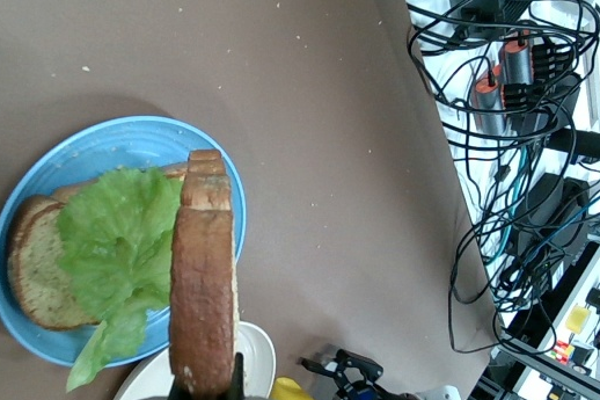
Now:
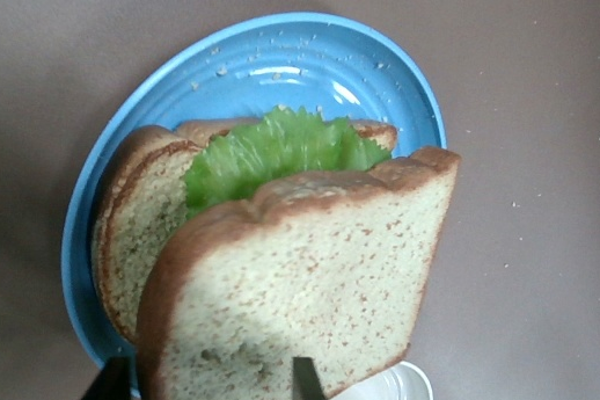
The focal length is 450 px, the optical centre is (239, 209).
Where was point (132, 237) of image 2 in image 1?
[33, 264]
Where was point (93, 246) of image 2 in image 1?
[8, 273]
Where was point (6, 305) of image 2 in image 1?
out of view
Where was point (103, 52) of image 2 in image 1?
out of view
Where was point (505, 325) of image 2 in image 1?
[330, 288]
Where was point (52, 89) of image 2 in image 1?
out of view
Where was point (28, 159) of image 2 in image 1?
out of view
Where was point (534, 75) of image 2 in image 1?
[304, 121]
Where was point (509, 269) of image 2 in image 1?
[321, 248]
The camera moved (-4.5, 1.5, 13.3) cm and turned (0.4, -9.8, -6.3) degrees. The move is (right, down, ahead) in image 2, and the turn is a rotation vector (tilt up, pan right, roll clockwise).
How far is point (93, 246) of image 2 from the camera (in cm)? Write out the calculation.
Same point in image 1: (8, 273)
Lens distortion: small
With the camera's turn undone = (8, 273) rotated by (-0.4, 9.8, 6.3) degrees = (93, 252)
Disparity in y = 252 - 246 = 6 px, too small to triangulate
Depth ≈ 18.2 cm
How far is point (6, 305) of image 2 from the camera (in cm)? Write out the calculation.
Same point in image 1: out of view, so can't triangulate
Depth ≈ 19.2 cm
